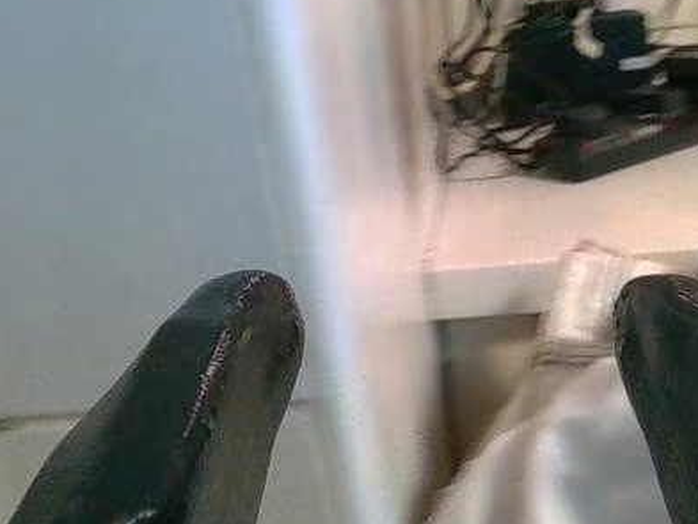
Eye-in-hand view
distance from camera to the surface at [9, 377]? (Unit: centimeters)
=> Estimated at 22.8 centimeters.
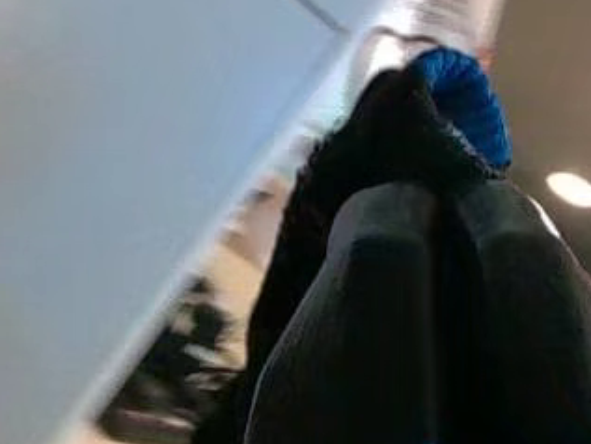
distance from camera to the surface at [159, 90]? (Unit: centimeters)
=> Estimated at 31.1 centimeters.
